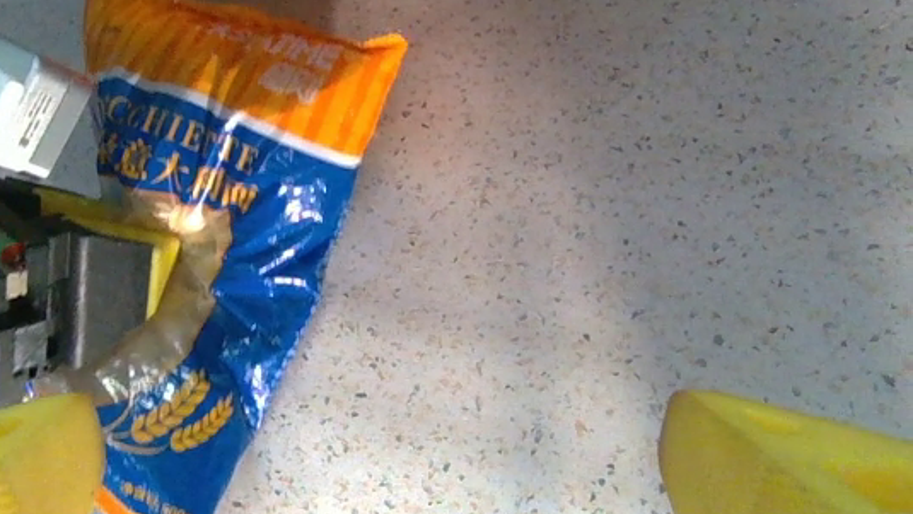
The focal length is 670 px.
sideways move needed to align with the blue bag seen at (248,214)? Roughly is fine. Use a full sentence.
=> The lateral offset of the blue bag seen at (248,214) from the gripper fingertips is 2 in left.
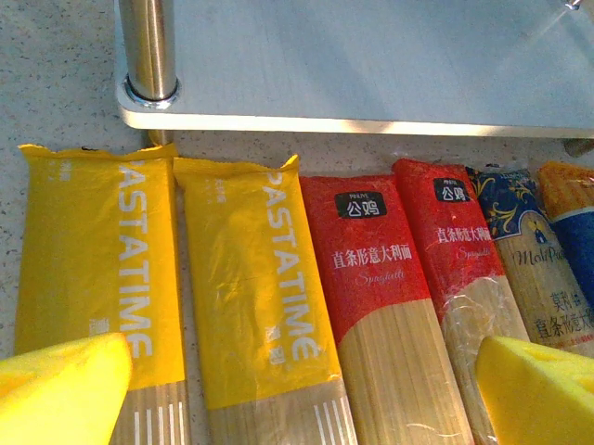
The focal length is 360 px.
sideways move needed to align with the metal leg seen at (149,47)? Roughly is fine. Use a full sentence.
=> The lateral offset of the metal leg seen at (149,47) from the gripper fingertips is 3 in left.
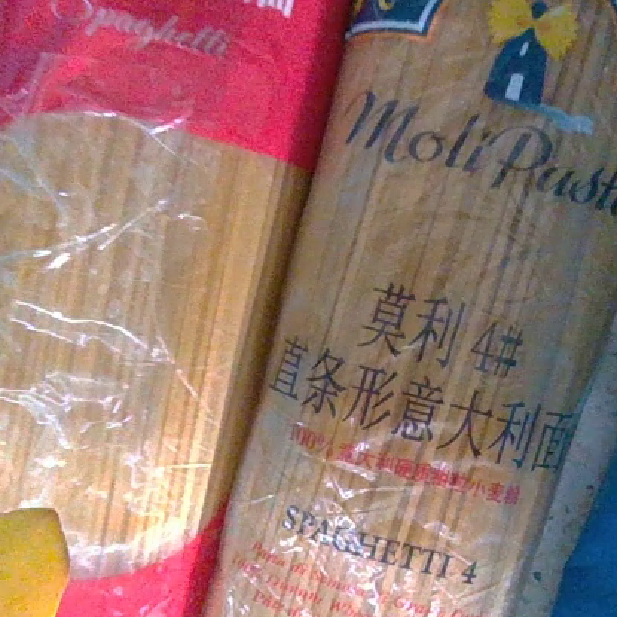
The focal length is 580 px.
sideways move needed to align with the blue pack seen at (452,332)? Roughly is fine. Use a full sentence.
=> The lateral offset of the blue pack seen at (452,332) from the gripper fingertips is 1 in right.
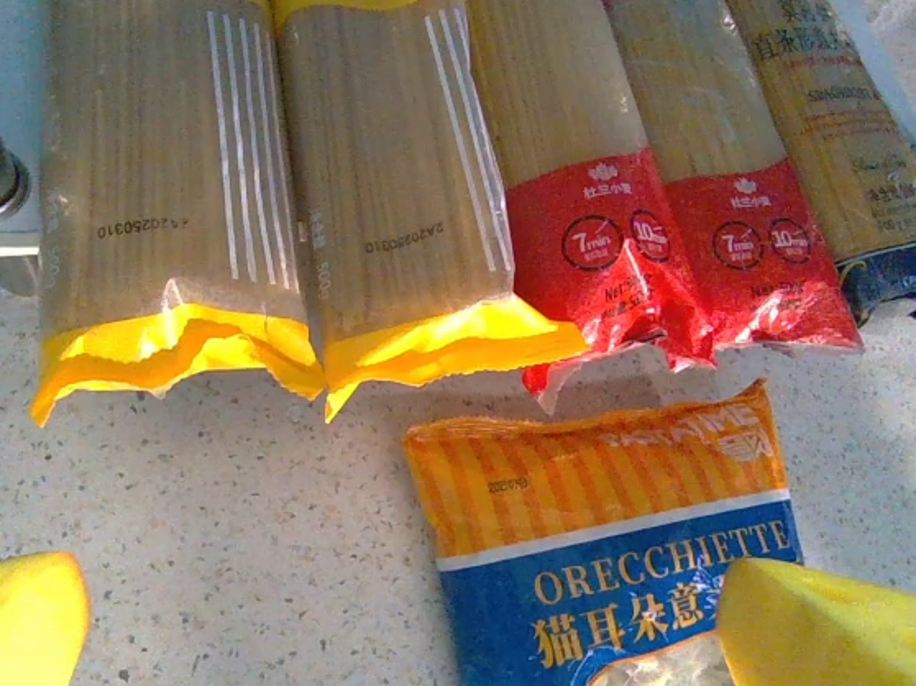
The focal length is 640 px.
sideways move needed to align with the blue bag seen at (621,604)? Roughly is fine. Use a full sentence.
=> The lateral offset of the blue bag seen at (621,604) from the gripper fingertips is 3 in right.
